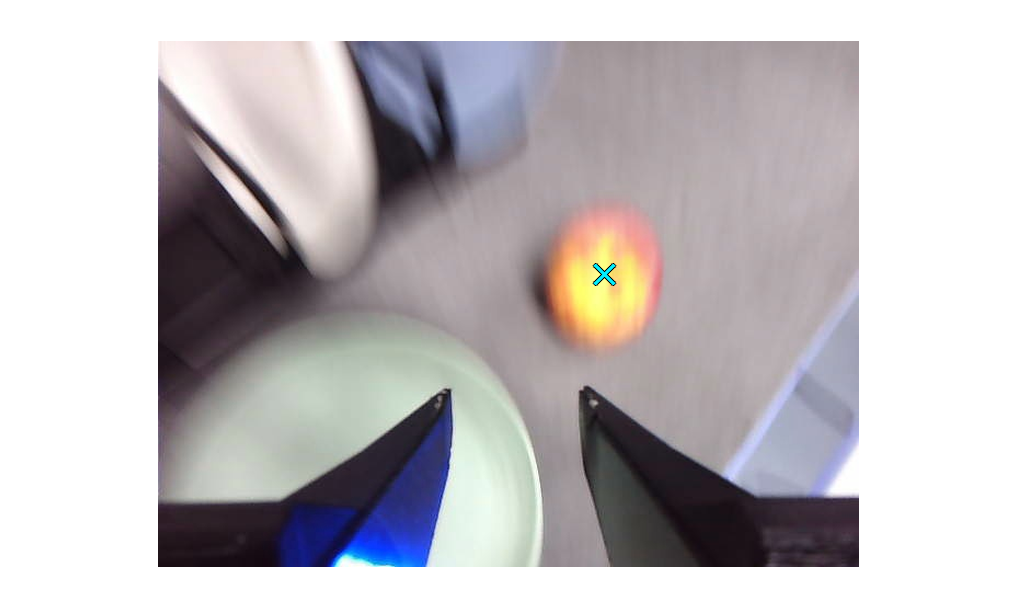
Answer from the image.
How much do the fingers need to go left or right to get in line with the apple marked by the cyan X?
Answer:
right by 0.057 m
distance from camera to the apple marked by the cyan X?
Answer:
around 0.320 m
